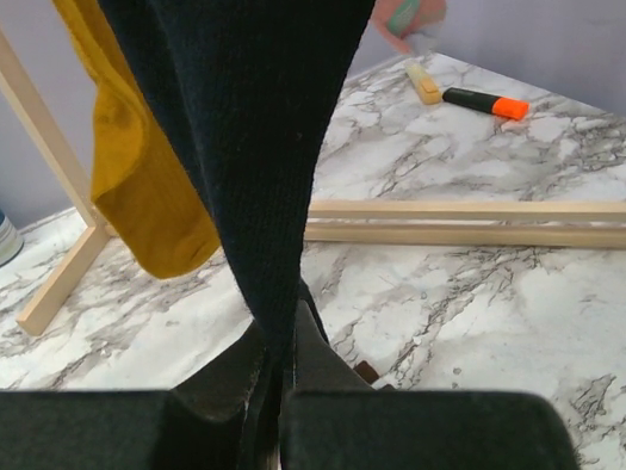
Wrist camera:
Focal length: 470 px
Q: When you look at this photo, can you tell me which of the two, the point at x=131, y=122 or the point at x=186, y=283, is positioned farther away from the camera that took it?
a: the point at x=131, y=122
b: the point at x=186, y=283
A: b
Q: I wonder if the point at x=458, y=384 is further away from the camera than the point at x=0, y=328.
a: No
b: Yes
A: a
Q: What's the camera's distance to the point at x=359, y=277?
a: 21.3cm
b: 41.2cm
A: b
